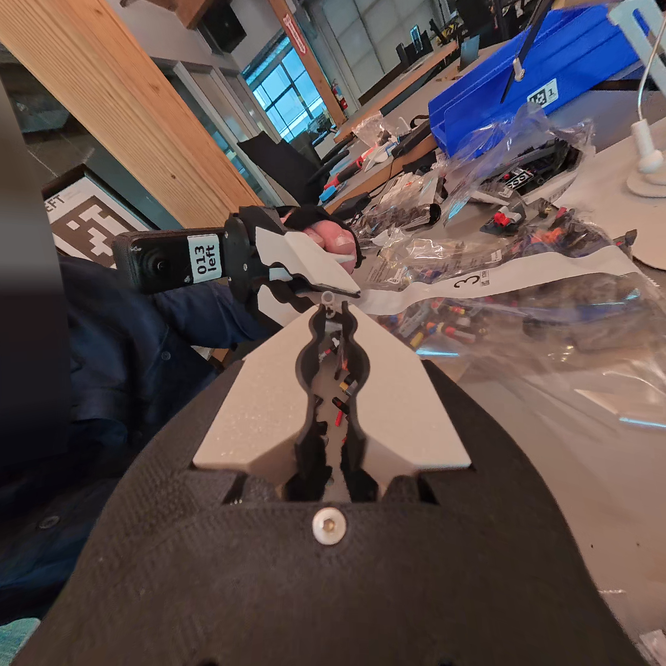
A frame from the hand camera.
Q1. Which one is closer to the lens, the spot at pixel <531, 339> or the spot at pixel <106, 291>, in this image?
[1] the spot at pixel <106, 291>
[2] the spot at pixel <531, 339>
A1. [2]

Q2. Which one is closer to the lens, the spot at pixel <450, 245> or the spot at pixel <161, 138>, in this image?
[1] the spot at pixel <161, 138>
[2] the spot at pixel <450, 245>
A2. [2]

Q3. Which one is closer to the lens, the spot at pixel <62, 468> or the spot at pixel <453, 26>, in this image?
[1] the spot at pixel <453, 26>
[2] the spot at pixel <62, 468>
A3. [2]

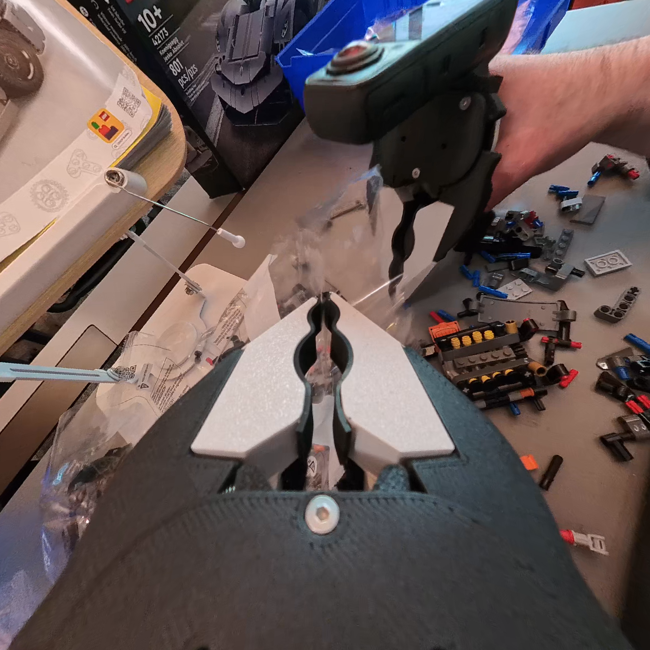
Q4. Which one is closer to the lens, the spot at pixel <1, 478> or the spot at pixel <523, 106>, in this image?
[1] the spot at pixel <1, 478>
[2] the spot at pixel <523, 106>
A4. [2]

Q5. Which one is closer to the lens, the spot at pixel <29, 434> or the spot at pixel <548, 411>, in this image?
[1] the spot at pixel <29, 434>
[2] the spot at pixel <548, 411>
A5. [2]

